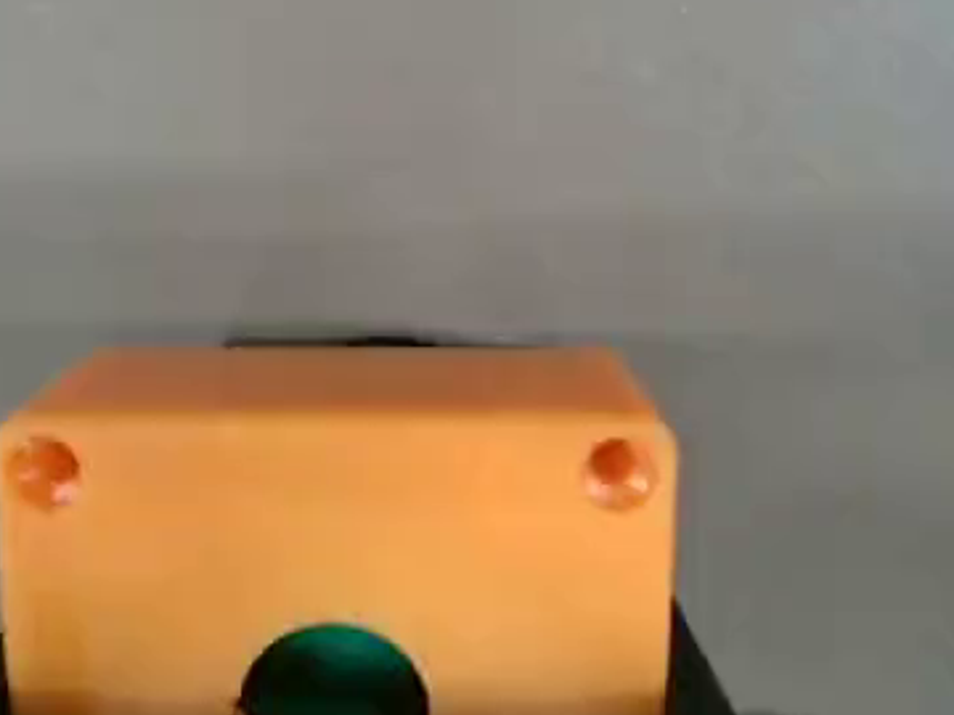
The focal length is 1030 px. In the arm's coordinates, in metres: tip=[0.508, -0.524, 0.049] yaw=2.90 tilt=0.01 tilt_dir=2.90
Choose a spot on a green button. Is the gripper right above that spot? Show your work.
Green button: at (332, 703)
Where the gripper would land: (360, 620)
Offset right in the picture ≈ -0.001 m
Offset up in the picture ≈ 0.006 m, ignoring height (the point only appears below the landing spot because of the viewpoint)
Picture right, in the arm's axes = (cos(yaw), sin(yaw)) = (cos(2.90), sin(2.90)) = (-0.971, 0.239)
Picture up, in the arm's axes = (-sin(yaw), cos(yaw)) = (-0.239, -0.971)
Move = offset right × picture right + offset up × picture up = -0.001 × (-0.971, 0.239) + 0.006 × (-0.239, -0.971) = (0.000, -0.006) m
Goal = tip + move = (0.508, -0.524) + (0.000, -0.006) = (0.508, -0.530) m
Length of the move = √(0.000² + (-0.006)²) = 0.006 m
Lined up (within 0.02 m)? 0.006 < 0.02, so yes
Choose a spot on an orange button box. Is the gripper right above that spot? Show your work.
Orange button box: at (160, 568)
Where the gripper would land: (360, 620)
Offset right in the picture ≈ -0.020 m
Offset up in the picture ≈ 0.023 m
Picture right, in the arm's axes = (cos(yaw), sin(yaw)) = (cos(2.90), sin(2.90)) = (-0.971, 0.239)
Picture up, in the arm's axes = (-sin(yaw), cos(yaw)) = (-0.239, -0.971)
Move = offset right × picture right + offset up × picture up = -0.020 × (-0.971, 0.239) + 0.023 × (-0.239, -0.971) = (0.014, -0.027) m
Goal = tip + move = (0.508, -0.524) + (0.014, -0.027) = (0.522, -0.551) m
Length of the move = √(0.014² + (-0.027)²) = 0.030 m
Lined up (within 0.02 m)? 0.030 ≥ 0.02, so no
